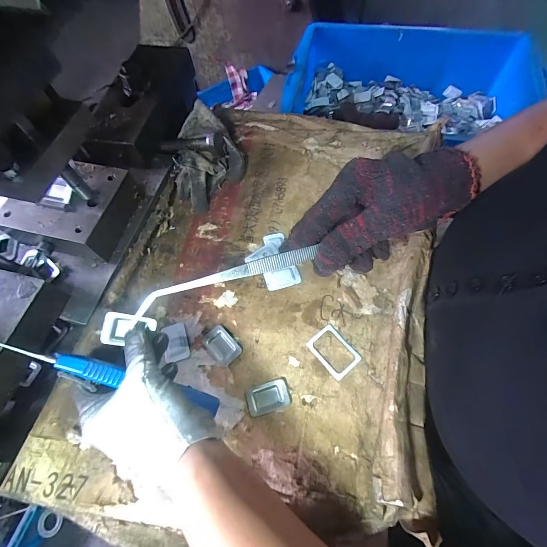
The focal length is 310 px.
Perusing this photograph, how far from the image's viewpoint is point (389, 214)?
9.71 inches

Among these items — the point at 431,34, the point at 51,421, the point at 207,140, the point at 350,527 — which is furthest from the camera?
the point at 431,34

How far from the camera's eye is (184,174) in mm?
393

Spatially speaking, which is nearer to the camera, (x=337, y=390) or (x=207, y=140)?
(x=337, y=390)

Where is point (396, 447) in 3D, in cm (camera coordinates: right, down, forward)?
(9.5, 13.5, 23.8)

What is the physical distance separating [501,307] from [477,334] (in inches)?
0.96

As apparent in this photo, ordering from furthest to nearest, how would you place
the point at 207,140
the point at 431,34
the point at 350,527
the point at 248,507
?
the point at 431,34 → the point at 207,140 → the point at 350,527 → the point at 248,507

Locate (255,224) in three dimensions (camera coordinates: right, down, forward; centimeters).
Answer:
(-2.2, -6.1, 38.6)

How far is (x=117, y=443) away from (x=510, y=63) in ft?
3.277

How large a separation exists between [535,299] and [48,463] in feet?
1.318

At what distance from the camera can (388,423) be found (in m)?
0.250

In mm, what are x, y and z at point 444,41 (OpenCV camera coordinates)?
(386, -522, 692)

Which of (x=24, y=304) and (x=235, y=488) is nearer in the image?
(x=235, y=488)

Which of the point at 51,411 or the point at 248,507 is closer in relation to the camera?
the point at 248,507

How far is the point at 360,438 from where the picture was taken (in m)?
0.282

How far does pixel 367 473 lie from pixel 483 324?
0.520ft

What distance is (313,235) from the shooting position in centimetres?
26.2

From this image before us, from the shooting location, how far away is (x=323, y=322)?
0.335 m

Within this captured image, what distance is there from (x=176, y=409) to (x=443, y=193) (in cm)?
26.2

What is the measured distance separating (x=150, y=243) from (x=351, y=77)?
70.4cm

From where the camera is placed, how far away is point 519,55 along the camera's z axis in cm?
67.7

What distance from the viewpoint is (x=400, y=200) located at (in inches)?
9.61

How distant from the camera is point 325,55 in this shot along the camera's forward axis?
0.742 metres
